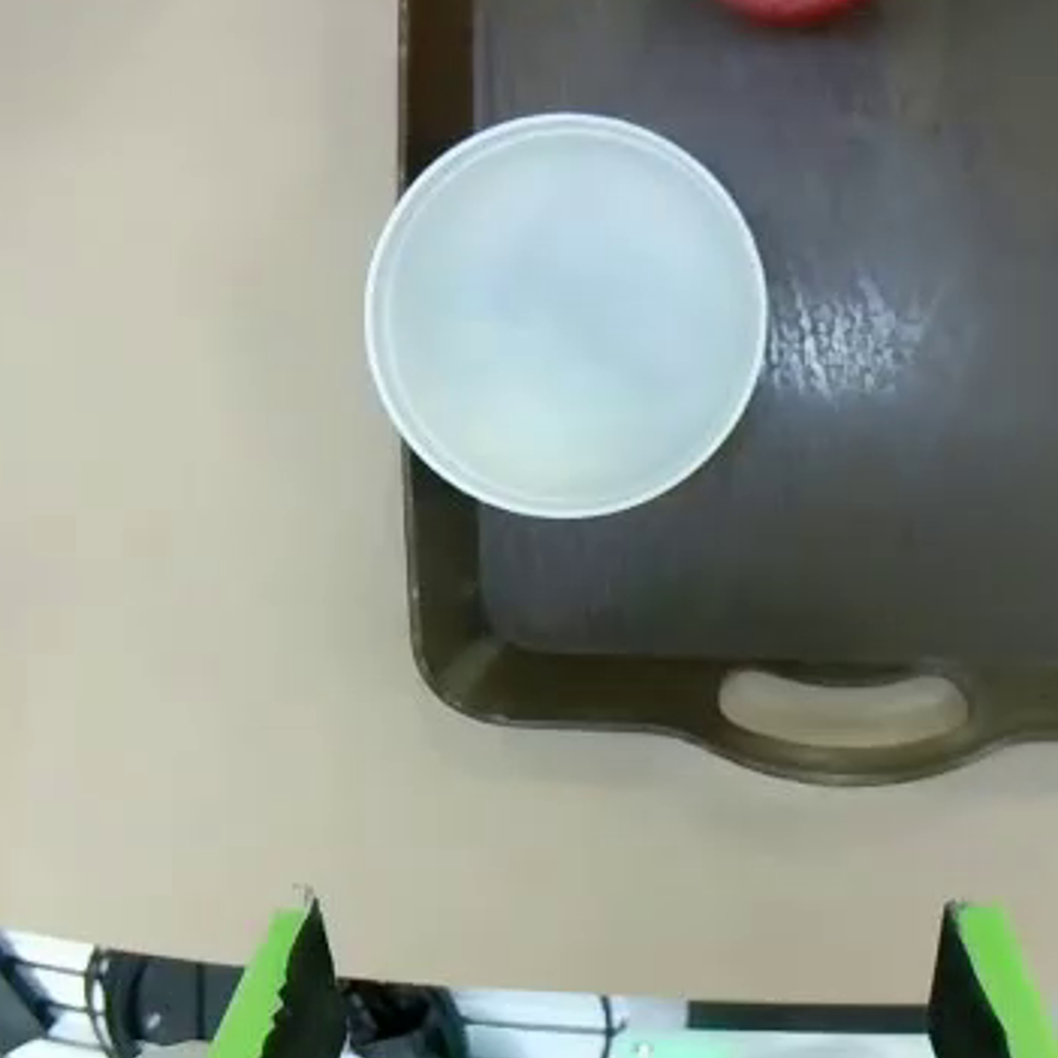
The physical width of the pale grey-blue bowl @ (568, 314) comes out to 12 cm.
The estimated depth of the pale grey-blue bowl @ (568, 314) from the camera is 34 cm.
